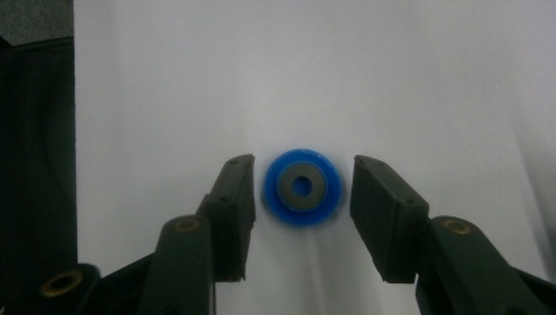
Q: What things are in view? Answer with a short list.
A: Blue disc with a grey ring, white surface, gripper fingers
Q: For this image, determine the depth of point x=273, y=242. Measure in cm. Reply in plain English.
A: 11 centimetres, roughly.
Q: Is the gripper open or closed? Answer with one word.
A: Open
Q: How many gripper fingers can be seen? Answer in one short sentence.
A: There are two gripper fingers.
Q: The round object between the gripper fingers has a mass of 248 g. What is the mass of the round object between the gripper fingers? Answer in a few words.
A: 248 g
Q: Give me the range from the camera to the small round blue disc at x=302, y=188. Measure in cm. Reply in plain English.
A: Around 11 centimetres.
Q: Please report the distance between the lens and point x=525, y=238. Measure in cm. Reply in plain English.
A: 11 centimetres or so.
